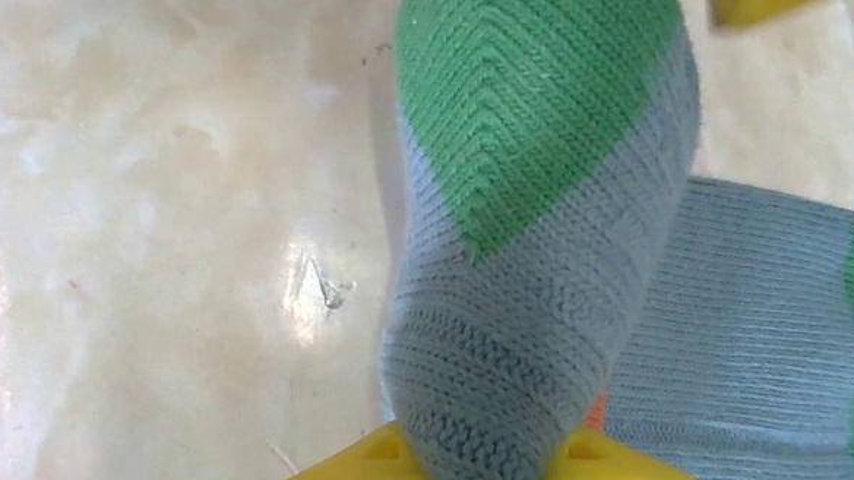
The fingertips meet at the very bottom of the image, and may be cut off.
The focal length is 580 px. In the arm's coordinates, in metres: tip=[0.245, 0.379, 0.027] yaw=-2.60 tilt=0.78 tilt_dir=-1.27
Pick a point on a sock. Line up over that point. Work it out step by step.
Sock: pixel (549, 109)
Where the gripper would land: (437, 453)
Error right in the image ≈ 0.005 m
Error up in the image ≈ 0.046 m
Image right, in the arm's axes = (cos(yaw), sin(yaw)) = (cos(-2.60), sin(-2.60)) = (-0.857, -0.516)
Image up, in the arm's axes = (-sin(yaw), cos(yaw)) = (0.516, -0.857)
Move = error right × image right + error up × image up = 0.005 × (-0.857, -0.516) + 0.046 × (0.516, -0.857) = (0.019, -0.042) m
Target = tip + move = (0.245, 0.379) + (0.019, -0.042) = (0.264, 0.337) m
Length of the move = √(0.019² + (-0.042)²) = 0.046 m
Already lined up (within 0.02 m)? 0.046 ≥ 0.02, so no
